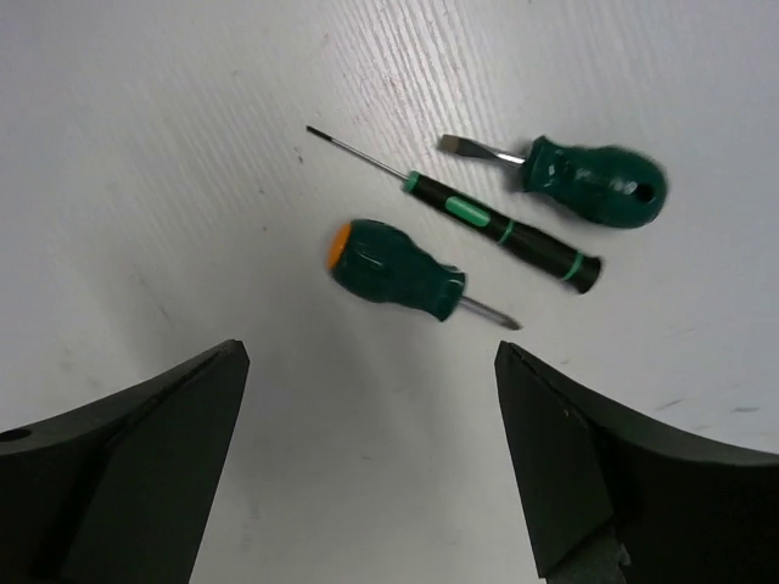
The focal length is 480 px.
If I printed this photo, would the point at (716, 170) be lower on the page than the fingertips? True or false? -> False
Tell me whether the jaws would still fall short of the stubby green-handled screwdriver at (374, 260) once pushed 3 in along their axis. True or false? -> False
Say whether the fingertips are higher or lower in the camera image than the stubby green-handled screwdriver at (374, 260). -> Lower
